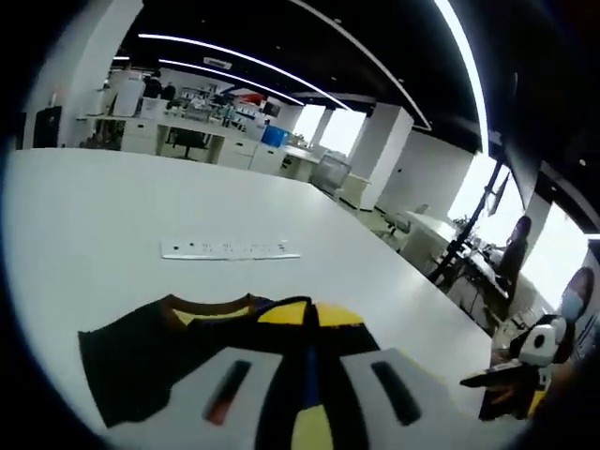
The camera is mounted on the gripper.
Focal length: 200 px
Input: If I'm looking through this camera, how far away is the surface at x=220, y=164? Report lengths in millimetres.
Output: Around 2004mm.
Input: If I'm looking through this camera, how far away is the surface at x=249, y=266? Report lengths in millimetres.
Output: Around 346mm.
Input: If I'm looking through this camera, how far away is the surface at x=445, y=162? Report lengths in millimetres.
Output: Around 3864mm.
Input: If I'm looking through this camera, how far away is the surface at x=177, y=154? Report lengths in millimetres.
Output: Around 2482mm.
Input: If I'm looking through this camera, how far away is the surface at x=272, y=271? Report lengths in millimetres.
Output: Around 360mm.
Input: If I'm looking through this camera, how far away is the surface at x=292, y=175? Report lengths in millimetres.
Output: Around 2977mm.
